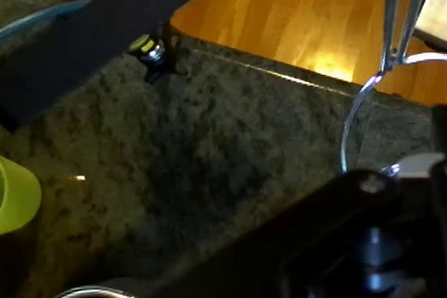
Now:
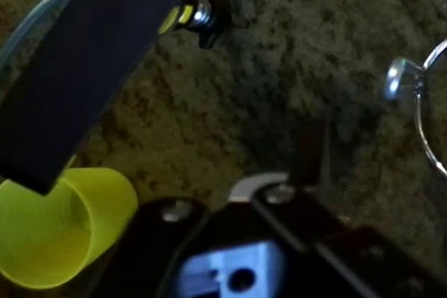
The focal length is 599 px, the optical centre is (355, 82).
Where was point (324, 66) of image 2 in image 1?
[233, 128]
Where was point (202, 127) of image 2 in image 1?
[118, 153]
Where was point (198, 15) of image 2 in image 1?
[153, 52]
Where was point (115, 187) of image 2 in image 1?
[29, 184]
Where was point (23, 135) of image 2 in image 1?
[14, 84]
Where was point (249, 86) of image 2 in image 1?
[167, 129]
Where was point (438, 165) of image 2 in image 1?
hidden
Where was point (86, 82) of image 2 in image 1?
[71, 61]
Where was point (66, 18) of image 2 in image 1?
[74, 17]
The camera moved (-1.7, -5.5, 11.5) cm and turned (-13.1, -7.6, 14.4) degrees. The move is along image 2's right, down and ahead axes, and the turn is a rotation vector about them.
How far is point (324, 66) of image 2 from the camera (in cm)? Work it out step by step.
Same point in image 1: (233, 128)
Lens distortion: small
With the camera's turn undone = (233, 128) rotated by (13.1, 7.6, -14.4) degrees = (311, 11)
Disparity in y = 11 − 66 = -55 px
Pixels from centre = 11 − 82 = -71 px
Depth = (focal length × move down − pixels from centre × move ahead) ÷ disparity = (599 × (-5.5) − (-71) × 11.5) ÷ (-55) = (-3294.5 − (-816.5)) ÷ (-55) = -2478 ÷ (-55) = 45.1 cm
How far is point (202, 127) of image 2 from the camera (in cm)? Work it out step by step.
Same point in image 1: (118, 153)
Lens distortion: small
With the camera's turn undone = (118, 153) rotated by (13.1, 7.6, -14.4) degrees = (214, 61)
Disparity in y = 61 − 127 = -66 px
Pixels from centre = 61 − 82 = -21 px
Depth = (focal length × move down − pixels from centre × move ahead) ÷ disparity = (599 × (-5.5) − (-21) × 11.5) ÷ (-66) = (-3294.5 − (-241.5)) ÷ (-66) = -3053 ÷ (-66) = 46.3 cm
